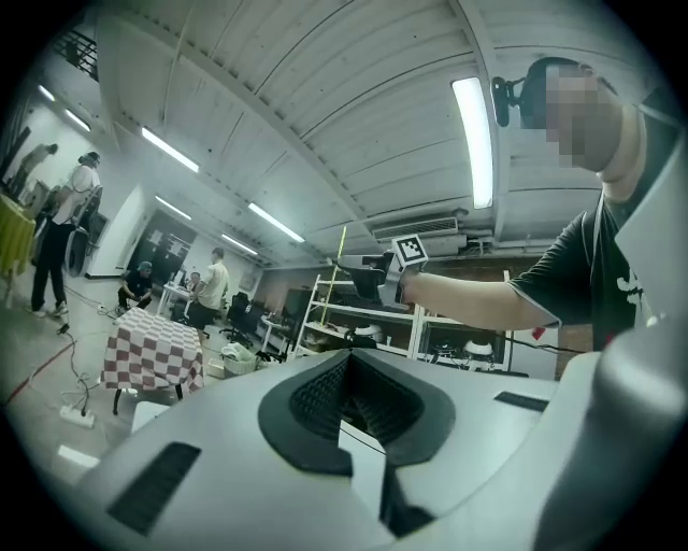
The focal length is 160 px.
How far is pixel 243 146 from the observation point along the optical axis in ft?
5.629

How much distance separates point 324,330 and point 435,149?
294.0 cm

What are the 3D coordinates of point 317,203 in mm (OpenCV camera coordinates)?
(-510, -1195, 2650)

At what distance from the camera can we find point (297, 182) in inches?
89.23

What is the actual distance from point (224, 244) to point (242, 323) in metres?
2.864

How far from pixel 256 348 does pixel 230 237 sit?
3.210 meters

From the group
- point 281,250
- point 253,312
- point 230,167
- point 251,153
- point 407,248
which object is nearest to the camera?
point 407,248

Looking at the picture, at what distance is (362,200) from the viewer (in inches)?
92.15

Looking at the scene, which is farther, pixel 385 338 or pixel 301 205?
pixel 301 205

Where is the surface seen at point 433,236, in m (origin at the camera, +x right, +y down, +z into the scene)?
(1.291, -0.552, 2.229)

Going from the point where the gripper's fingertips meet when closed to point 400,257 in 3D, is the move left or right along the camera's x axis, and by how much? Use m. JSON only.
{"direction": "right", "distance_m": 0.103}

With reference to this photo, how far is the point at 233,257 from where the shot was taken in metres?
4.845

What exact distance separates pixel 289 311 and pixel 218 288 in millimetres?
2075

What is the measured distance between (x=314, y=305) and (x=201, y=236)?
16.009 ft

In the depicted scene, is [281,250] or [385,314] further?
[281,250]

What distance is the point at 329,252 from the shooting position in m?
4.315

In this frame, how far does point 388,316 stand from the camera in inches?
85.16

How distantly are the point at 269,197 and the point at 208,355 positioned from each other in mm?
3015

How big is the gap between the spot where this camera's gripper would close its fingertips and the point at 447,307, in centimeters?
28.4

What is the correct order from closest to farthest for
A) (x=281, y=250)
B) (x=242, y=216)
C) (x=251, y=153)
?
(x=251, y=153) < (x=242, y=216) < (x=281, y=250)

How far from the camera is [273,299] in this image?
4.796 meters

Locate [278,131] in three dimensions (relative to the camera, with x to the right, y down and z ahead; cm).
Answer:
(-72.7, -150.6, 132.8)

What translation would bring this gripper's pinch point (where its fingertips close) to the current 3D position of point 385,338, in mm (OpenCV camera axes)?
(543, 893, 2112)

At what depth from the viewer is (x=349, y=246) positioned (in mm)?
3763

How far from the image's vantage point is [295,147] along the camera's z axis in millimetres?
1510

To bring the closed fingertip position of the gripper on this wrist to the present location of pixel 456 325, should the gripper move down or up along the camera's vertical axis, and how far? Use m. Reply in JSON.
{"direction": "down", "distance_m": 0.634}

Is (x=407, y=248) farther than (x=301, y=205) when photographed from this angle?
No
